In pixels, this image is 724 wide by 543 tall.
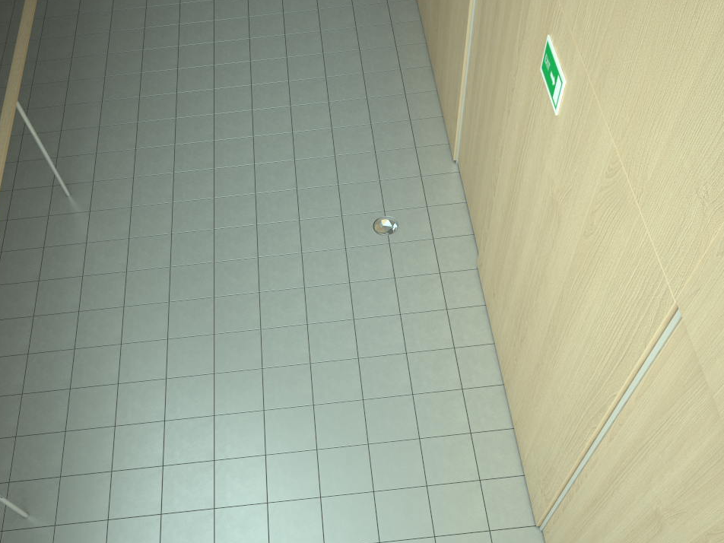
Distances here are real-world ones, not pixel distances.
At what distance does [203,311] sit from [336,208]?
1.31m

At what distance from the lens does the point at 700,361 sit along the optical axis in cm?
182

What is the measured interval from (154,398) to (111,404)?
0.29 meters

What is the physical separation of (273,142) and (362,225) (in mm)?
1175

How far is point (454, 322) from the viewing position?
4494mm

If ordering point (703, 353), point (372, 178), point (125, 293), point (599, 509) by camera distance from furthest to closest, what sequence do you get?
point (372, 178) > point (125, 293) > point (599, 509) > point (703, 353)

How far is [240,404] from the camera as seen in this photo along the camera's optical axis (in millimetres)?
4136

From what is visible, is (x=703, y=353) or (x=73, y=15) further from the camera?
(x=73, y=15)

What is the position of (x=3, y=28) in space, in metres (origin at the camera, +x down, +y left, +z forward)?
(-2.18, 3.37, 6.94)

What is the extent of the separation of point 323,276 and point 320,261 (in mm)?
136

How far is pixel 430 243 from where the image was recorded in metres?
4.97

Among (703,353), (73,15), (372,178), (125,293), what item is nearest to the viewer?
(703,353)

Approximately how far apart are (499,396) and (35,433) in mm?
3007

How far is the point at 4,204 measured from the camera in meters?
5.42

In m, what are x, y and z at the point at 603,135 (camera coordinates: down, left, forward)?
(-0.46, -0.86, 2.52)

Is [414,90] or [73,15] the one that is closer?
[414,90]

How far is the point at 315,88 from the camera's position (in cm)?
617

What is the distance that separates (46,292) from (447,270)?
290 centimetres

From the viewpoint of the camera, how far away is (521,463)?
12.4 ft

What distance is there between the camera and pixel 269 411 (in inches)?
161

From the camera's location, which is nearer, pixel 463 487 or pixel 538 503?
pixel 538 503

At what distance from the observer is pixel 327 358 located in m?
4.34

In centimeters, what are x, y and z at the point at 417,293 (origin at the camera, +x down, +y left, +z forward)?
(16, -39, 467)
